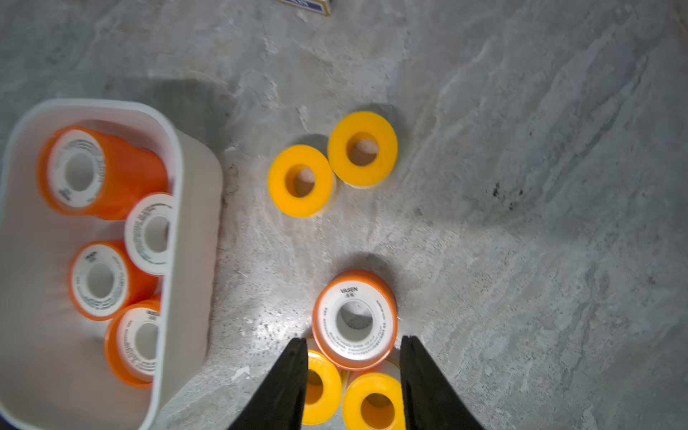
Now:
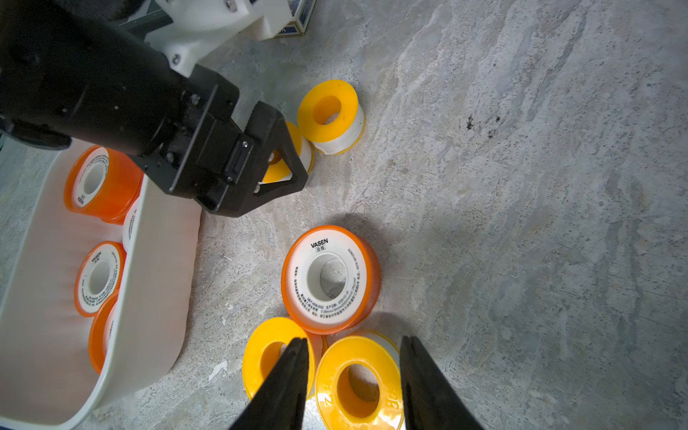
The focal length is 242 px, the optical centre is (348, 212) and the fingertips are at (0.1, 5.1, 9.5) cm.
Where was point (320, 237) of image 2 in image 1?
[350, 285]
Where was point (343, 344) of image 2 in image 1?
[367, 378]
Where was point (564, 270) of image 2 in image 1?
[539, 332]
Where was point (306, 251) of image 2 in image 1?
[335, 295]
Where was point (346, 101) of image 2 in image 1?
[384, 144]
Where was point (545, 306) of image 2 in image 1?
[519, 355]
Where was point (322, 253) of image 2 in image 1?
[351, 299]
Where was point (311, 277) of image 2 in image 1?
[338, 314]
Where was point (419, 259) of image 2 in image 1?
[431, 306]
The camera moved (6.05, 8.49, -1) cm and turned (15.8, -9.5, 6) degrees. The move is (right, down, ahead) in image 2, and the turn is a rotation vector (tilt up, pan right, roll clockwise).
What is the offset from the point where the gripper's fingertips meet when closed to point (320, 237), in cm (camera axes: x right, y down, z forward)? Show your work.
In image 1: (350, 285)
Lens distortion: small
Without the rotation = (350, 285) rotated by (-15.8, 9.5, -6) degrees = (407, 366)
Parallax in y = 366 - 237 = 129 px
Pixels from centre = 366 - 212 = 154 px
Depth = (focal length · move down - pixels from centre · move ahead) / parallax = (242 · 8.49 - 154 · (-1)) / 129 = (2054.58 - (-154)) / 129 = 2208.58 / 129 = 17.1 cm
Right of the camera = (x - centre x) · depth / focal length = (320 - 348) · 17.1 / 242 = -2.0 cm
Down from the camera = (y - centre y) · depth / focal length = (237 - 212) · 17.1 / 242 = 1.8 cm
From the fingertips = (right, down, depth) - fingertips = (-2.0, 1.8, 17.1) - (0.1, 5.1, 9.5) = (-2.1, -3.3, 7.6) cm
Between the fingers? no
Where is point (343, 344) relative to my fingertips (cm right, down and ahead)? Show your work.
In image 1: (367, 378)
Lens distortion: small
Without the rotation = (367, 378) rotated by (-15.8, 9.5, -6) degrees = (448, 507)
Parallax in y = 507 - 344 = 163 px
Pixels from centre = 507 - 212 = 295 px
Depth = (focal length · move down - pixels from centre · move ahead) / parallax = (242 · 8.49 - 295 · (-1)) / 163 = (2054.58 - (-295)) / 163 = 2349.58 / 163 = 14.4 cm
Right of the camera ≈ -0.3 cm
Down from the camera ≈ 7.3 cm
From the fingertips = (right, down, depth) - fingertips = (-0.3, 7.3, 14.4) - (0.1, 5.1, 9.5) = (-0.4, 2.2, 4.9) cm
Between the fingers? no
